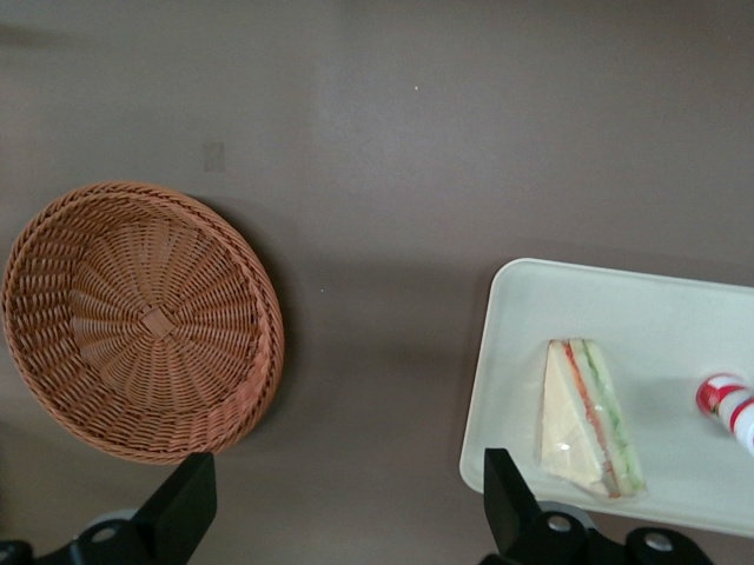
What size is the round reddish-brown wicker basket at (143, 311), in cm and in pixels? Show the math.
Actual span: about 29.2 cm
Opposite edges: (36, 216), (248, 428)
Span in the image = sqrt((248 - 36)^2 + (428 - 216)^2) = 300 px
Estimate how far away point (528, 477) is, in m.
0.502
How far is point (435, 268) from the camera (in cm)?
46.9
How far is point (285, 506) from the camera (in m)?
0.543
